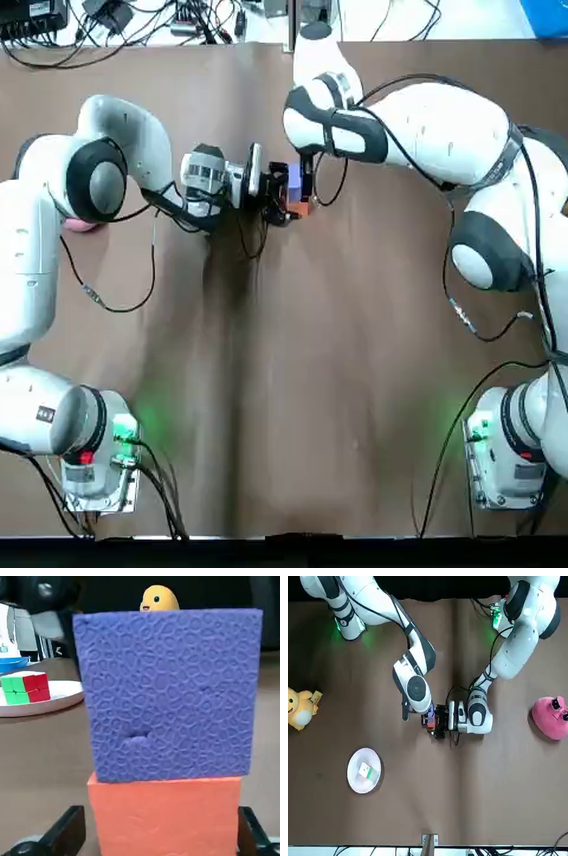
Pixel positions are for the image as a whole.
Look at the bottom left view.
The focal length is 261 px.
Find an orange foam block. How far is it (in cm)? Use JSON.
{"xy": [165, 829], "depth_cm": 10.9}
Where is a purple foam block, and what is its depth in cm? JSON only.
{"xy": [172, 692], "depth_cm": 8.9}
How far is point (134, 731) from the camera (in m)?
0.093
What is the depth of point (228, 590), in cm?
119.2
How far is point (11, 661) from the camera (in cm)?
102.8
